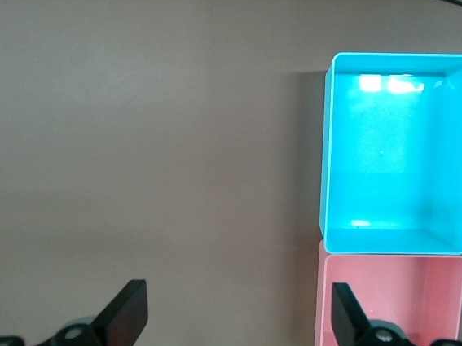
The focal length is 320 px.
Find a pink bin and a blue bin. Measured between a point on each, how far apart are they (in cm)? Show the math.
Pink bin: at (413, 291), depth ≈ 63.8 cm
Blue bin: at (404, 112), depth ≈ 58.7 cm
Offset in the image plane ≈ 35.8 cm
Depth offset = 63.8 - 58.7 = 5.1 cm
Total distance = sqrt(offset in the image plane^2 + depth offset^2) = sqrt(35.8^2 + 5.1^2) = 36.2 cm
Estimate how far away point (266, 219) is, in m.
0.62
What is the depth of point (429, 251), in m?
0.52
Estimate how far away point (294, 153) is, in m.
0.60
